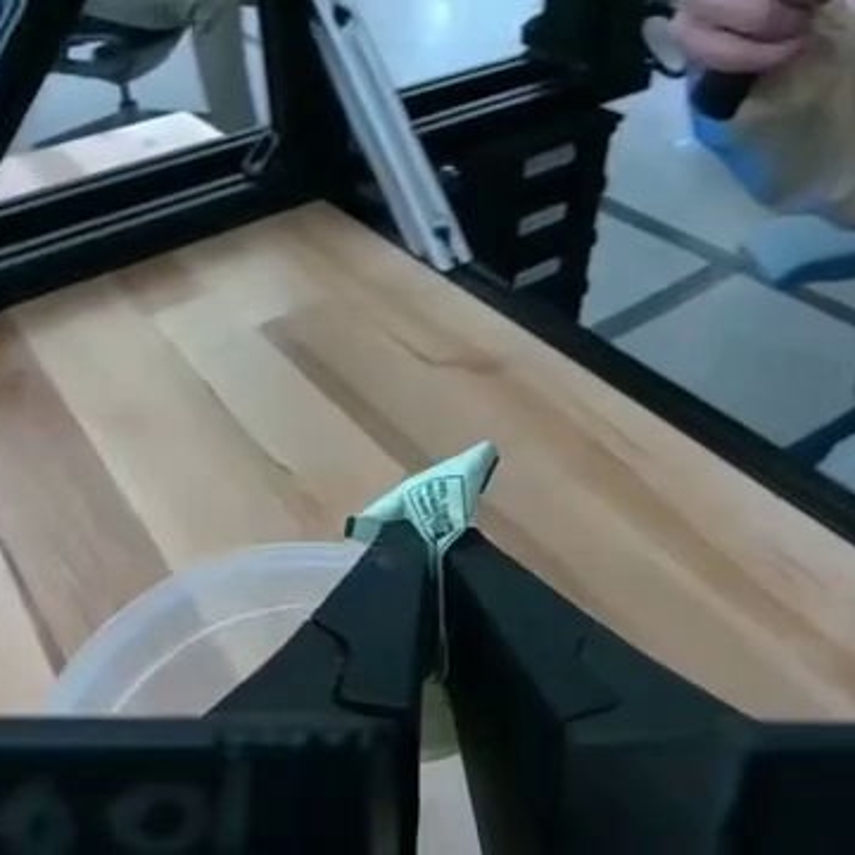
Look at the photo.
Lining up the fingers on the packet @ (452,476) means moving them 0.2 centimeters right and 1.0 centimeters up.
